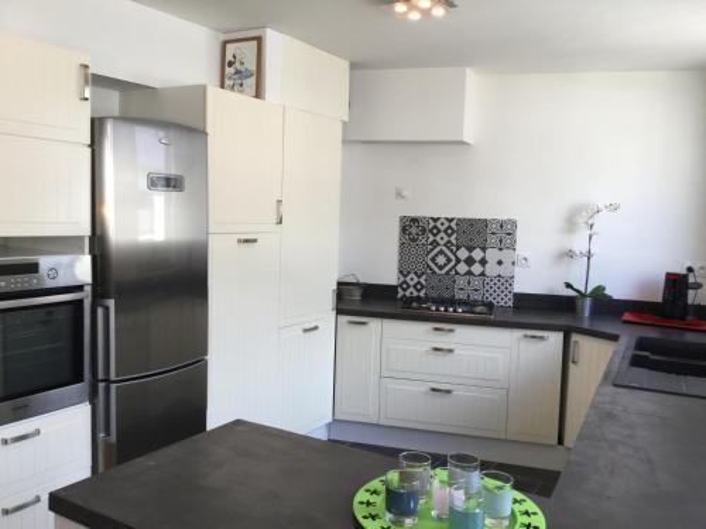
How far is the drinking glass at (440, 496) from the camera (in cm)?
129.7
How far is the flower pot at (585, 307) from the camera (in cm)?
403.1
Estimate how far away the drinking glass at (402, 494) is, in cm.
126.6
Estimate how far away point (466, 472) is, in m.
1.297
